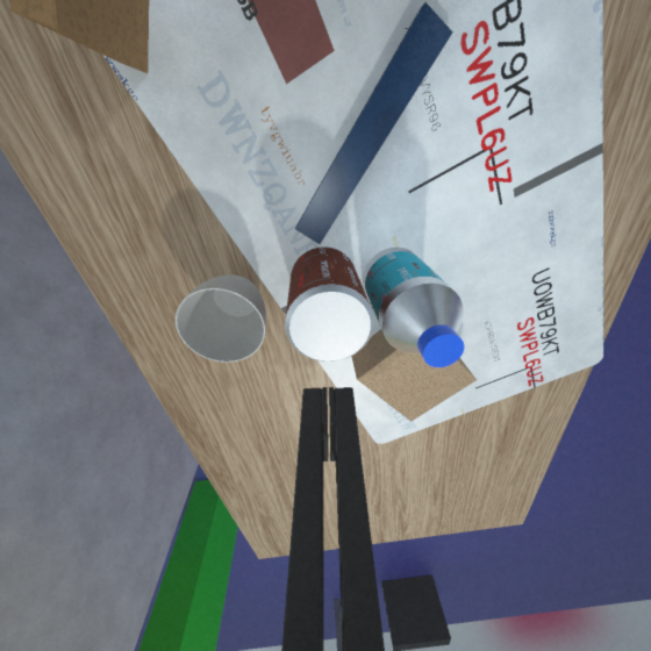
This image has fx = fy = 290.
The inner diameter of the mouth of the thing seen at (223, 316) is 8.0 cm.
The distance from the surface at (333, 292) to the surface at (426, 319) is 7.4 cm.
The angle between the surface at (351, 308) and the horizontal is 0 deg.
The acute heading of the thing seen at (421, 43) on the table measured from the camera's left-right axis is 57 deg.
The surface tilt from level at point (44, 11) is 0 deg.
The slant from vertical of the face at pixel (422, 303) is 37 deg.
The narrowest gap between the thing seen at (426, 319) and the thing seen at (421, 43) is 5.9 cm.
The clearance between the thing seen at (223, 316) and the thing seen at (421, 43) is 7.2 cm.
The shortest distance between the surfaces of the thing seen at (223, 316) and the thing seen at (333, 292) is 2.5 cm.
